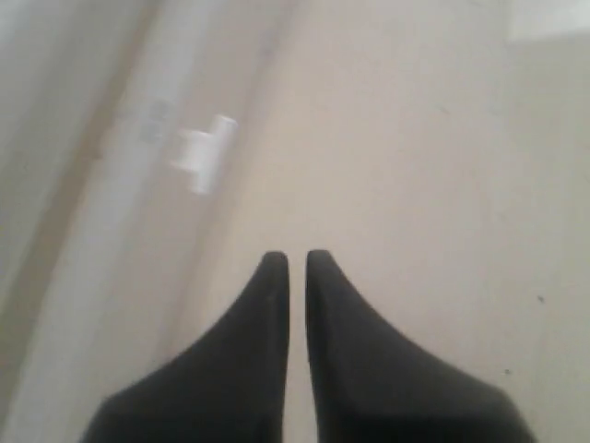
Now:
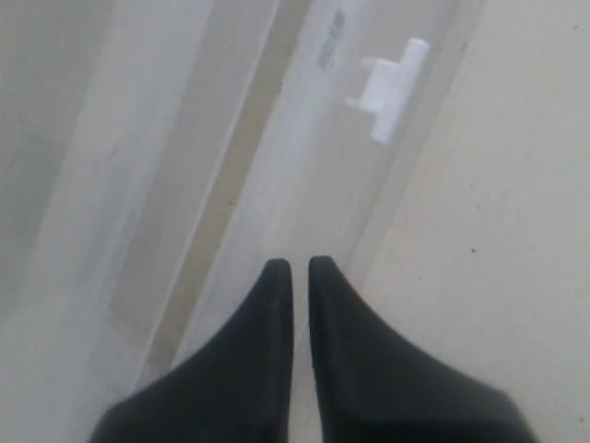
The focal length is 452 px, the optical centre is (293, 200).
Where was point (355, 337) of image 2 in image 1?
on the gripper
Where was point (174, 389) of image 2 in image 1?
on the gripper
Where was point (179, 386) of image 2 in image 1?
on the gripper
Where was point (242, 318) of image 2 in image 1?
on the gripper
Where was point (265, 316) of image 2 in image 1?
on the gripper
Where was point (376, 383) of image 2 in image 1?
on the gripper
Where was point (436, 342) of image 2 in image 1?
hidden
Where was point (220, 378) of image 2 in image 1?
on the gripper
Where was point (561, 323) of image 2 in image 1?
hidden
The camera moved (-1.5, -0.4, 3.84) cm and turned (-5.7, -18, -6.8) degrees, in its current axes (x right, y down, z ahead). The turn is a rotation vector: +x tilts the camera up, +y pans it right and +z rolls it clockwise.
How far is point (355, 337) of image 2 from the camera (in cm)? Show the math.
Same point in image 1: it moves with the camera, so can't triangulate
Depth by eye: about 8.2 cm
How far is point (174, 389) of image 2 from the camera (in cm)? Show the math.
Same point in image 1: it moves with the camera, so can't triangulate
Depth by eye: about 6.2 cm
